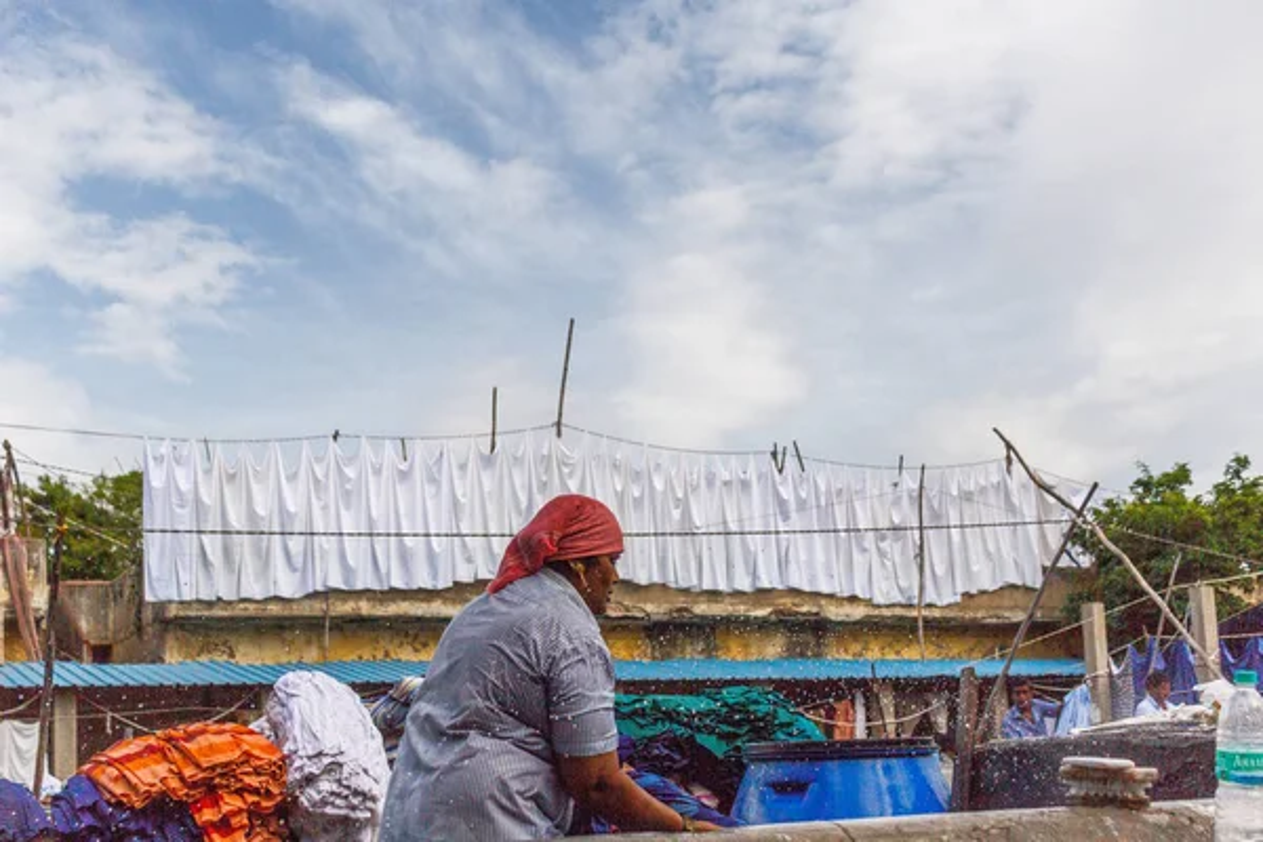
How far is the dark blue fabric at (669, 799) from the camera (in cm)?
341.6
